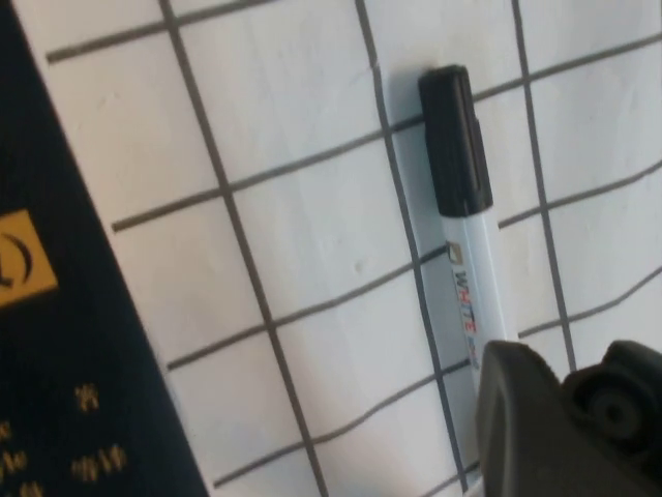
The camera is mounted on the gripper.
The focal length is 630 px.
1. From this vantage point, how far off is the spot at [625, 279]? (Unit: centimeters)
23.7 centimeters or so.
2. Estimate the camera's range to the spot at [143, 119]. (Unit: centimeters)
Its depth is about 16.8 centimeters.
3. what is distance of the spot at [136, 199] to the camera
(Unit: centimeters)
Somewhere near 17.0 centimeters.
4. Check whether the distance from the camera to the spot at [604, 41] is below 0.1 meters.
no
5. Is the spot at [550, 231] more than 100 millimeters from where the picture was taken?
yes
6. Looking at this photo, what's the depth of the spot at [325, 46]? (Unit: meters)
Its depth is about 0.182 meters.
